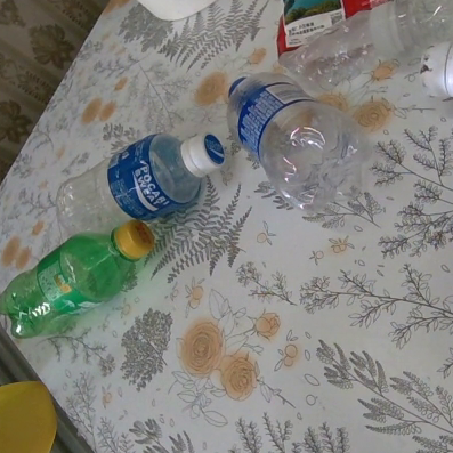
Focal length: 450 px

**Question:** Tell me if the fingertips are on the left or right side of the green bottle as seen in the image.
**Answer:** right

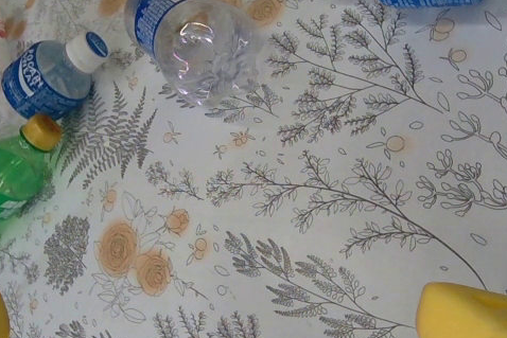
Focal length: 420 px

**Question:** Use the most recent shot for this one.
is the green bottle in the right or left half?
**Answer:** left

